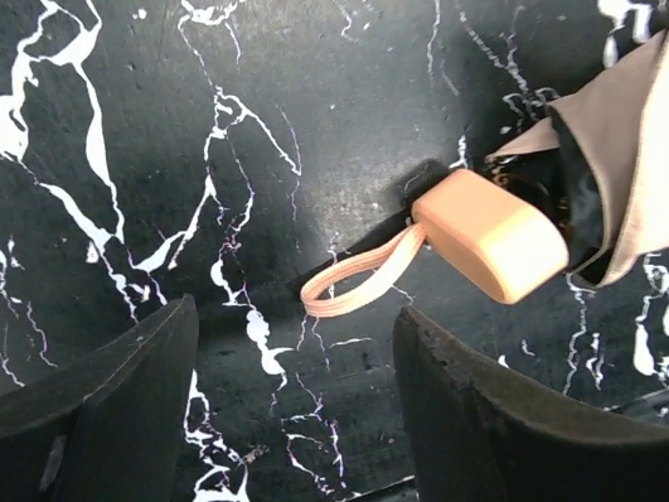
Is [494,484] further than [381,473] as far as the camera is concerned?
No

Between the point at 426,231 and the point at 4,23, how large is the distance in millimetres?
156

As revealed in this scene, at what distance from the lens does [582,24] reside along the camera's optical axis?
0.21 m

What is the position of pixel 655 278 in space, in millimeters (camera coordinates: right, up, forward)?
(138, -12, 243)

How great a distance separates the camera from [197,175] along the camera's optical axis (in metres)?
0.19

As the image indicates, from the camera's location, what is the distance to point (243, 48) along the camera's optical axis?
0.18m

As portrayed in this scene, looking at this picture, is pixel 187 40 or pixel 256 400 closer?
pixel 187 40

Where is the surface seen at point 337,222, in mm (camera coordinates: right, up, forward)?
(1, 11, 205)

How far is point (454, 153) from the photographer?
208 mm

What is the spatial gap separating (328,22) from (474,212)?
8.1cm

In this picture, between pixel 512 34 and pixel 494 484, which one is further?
pixel 512 34

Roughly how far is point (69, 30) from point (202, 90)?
0.04 meters

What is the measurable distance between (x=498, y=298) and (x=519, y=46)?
0.10m

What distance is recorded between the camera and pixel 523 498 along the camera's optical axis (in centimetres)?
6.2

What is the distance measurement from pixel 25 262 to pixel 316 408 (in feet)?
0.41

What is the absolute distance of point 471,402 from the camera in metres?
0.08

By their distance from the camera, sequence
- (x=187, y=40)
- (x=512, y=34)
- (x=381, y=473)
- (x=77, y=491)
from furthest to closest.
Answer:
1. (x=381, y=473)
2. (x=512, y=34)
3. (x=187, y=40)
4. (x=77, y=491)

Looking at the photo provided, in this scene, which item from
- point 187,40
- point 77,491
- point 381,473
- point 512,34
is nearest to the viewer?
point 77,491

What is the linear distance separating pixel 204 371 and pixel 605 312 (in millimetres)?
171

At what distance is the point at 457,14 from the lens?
0.641 ft

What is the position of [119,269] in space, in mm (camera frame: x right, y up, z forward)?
(-78, -7, 191)

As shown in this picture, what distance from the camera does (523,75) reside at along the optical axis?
206mm

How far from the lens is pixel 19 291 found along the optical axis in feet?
0.61
